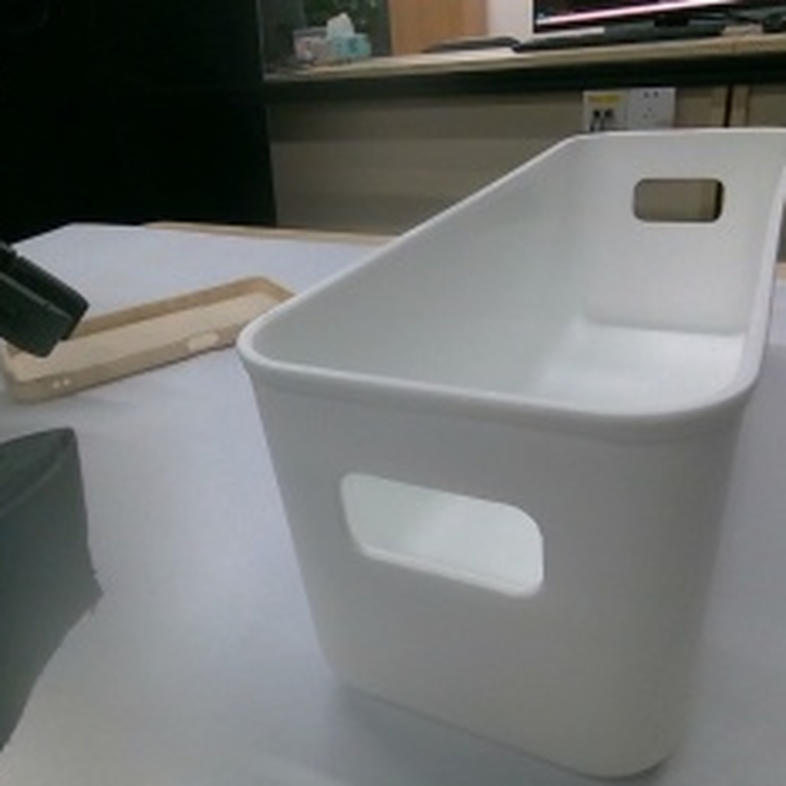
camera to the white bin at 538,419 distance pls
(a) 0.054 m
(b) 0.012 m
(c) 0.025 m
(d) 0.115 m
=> (d)
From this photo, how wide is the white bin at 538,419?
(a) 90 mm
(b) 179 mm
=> (a)
